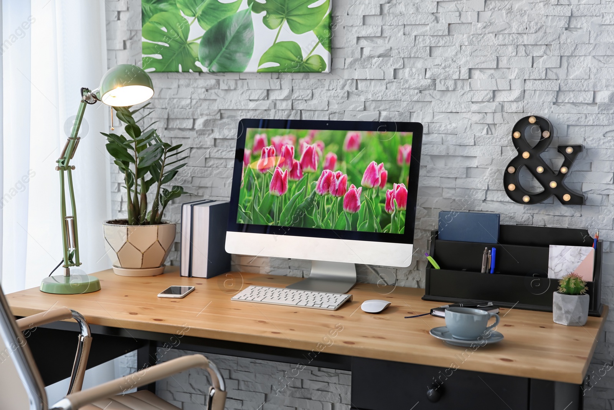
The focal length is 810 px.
Input: For this image, determine the depth of the monitor stand. I need it in cm.
Output: Approximately 225 cm
Input: For this image, determine the depth of the black document holder. I need it in cm.
Output: Approximately 207 cm
Input: For this image, determine the depth of the white keyboard. I need it in cm.
Output: Approximately 204 cm
Input: For this image, determine the depth of the white book at x=205, y=239. I need it in cm.
Output: Approximately 232 cm
Input: For this image, determine the depth of the computer monitor. I need it in cm.
Output: Approximately 217 cm
Input: For this image, determine the depth of the desk lamp. I need it in cm.
Output: Approximately 212 cm
Input: i need the depth for the surface at x=611, y=199
I need it in cm.
Output: Approximately 212 cm
Input: What is the distance between the monitor stand at x=328, y=277 and the white keyboard at x=293, y=297, measured point to point? I need it in cm.
Output: Approximately 23 cm
